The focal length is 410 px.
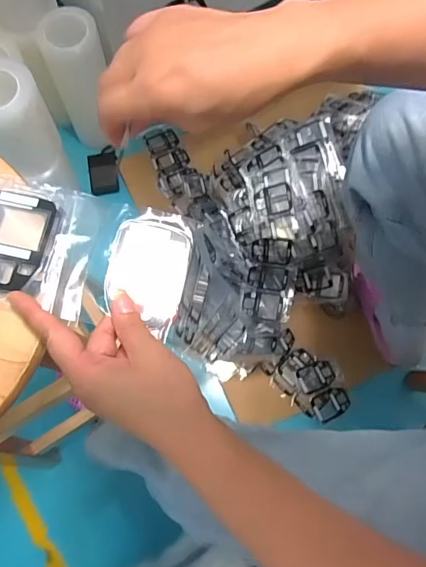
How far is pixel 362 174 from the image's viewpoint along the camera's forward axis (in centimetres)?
59.3

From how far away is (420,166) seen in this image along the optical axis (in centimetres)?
53.4

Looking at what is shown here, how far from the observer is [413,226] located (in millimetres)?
553

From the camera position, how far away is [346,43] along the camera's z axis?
0.277 metres

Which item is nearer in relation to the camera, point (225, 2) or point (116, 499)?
point (116, 499)

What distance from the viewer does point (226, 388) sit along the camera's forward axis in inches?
33.75

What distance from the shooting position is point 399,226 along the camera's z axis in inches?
22.21

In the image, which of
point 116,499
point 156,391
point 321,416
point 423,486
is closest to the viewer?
point 156,391

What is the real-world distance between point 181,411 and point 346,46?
0.822 ft

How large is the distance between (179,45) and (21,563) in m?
1.436

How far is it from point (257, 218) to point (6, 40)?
60.0 centimetres

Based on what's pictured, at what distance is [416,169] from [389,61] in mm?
275

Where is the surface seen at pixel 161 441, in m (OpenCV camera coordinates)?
(-0.032, 0.097, 0.240)

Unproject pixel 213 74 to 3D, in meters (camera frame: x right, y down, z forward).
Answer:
(-0.002, -0.128, 0.264)

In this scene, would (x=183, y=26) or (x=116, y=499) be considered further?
(x=116, y=499)

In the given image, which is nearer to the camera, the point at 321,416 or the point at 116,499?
the point at 116,499

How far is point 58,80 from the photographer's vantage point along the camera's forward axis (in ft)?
2.807

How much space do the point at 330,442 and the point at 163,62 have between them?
35.8 centimetres

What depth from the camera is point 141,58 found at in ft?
0.871

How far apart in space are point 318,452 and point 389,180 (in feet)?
1.204

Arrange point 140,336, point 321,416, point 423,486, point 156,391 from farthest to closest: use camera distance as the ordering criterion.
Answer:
point 321,416, point 423,486, point 140,336, point 156,391

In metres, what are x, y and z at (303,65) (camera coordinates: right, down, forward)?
(0.055, -0.135, 0.273)

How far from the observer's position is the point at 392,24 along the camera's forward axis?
284mm
